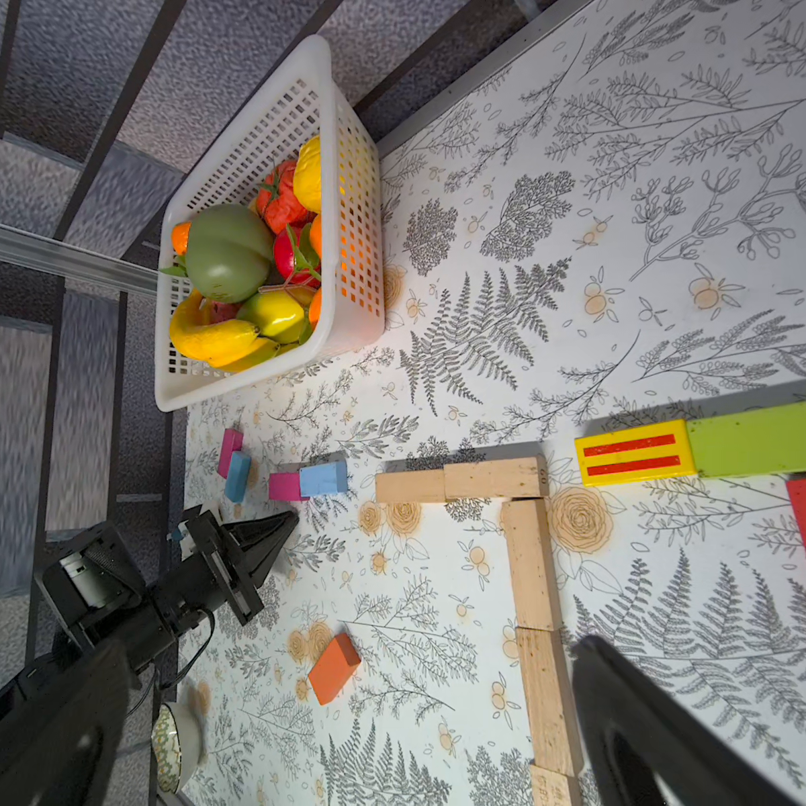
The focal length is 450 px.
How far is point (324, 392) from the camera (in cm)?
49.4
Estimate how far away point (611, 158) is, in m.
0.30
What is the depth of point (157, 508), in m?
0.77
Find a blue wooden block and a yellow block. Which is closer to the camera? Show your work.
Blue wooden block: at (238, 471), depth ≈ 59.3 cm
Yellow block: at (637, 455), depth ≈ 25.9 cm
Comparison: 25.9 < 59.3
Closer: yellow block
